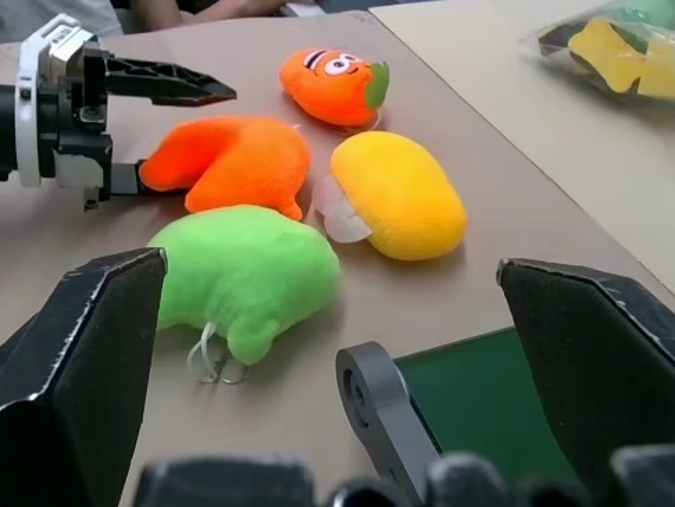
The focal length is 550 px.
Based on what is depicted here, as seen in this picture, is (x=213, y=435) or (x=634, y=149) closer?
(x=213, y=435)

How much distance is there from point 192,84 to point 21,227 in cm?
14.3

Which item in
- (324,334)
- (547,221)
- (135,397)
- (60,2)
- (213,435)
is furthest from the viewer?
(60,2)

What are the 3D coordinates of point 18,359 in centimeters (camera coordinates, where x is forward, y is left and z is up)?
(5.9, 3.6, -1.2)

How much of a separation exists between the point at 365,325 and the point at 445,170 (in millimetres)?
164

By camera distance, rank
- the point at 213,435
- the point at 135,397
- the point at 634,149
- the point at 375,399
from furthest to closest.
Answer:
the point at 634,149
the point at 213,435
the point at 375,399
the point at 135,397

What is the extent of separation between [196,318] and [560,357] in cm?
20.7

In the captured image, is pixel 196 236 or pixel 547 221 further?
pixel 547 221

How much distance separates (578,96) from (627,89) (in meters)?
0.044

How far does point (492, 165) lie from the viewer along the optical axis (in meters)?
0.426

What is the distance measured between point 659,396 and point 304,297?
215 millimetres

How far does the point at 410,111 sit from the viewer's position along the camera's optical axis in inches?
18.60

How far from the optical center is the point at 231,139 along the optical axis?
338 mm

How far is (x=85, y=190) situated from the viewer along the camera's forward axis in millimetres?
331

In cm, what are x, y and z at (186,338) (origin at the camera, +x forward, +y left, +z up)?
(28.9, 8.0, -4.5)

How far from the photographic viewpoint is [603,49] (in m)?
0.485

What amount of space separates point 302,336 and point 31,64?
213mm

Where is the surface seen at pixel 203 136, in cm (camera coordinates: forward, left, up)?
(33.6, 8.4, 7.3)

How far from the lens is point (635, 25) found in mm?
472

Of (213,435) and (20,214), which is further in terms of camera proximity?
(20,214)

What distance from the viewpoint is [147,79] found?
297 millimetres

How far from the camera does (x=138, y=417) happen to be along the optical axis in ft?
0.273

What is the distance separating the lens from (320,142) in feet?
1.393
